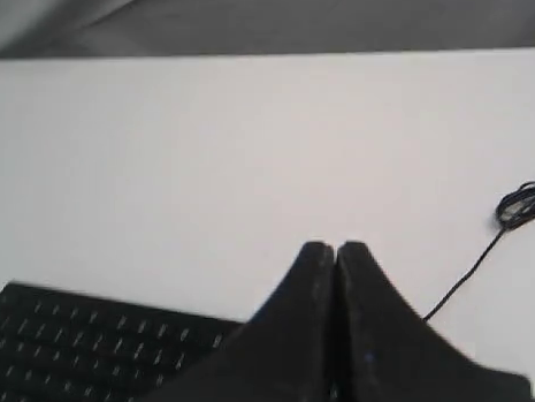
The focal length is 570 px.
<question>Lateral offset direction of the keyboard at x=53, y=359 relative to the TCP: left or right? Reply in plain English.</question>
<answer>To reach the keyboard, the hand has to go left.</answer>
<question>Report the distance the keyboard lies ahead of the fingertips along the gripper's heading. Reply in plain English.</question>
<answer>Depth-wise, along the approach, the keyboard lies in front of the fingers by 252mm.</answer>
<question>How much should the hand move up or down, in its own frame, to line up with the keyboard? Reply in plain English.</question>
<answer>To line the gripper up with the keyboard in its own frame, it must move 223mm down.</answer>
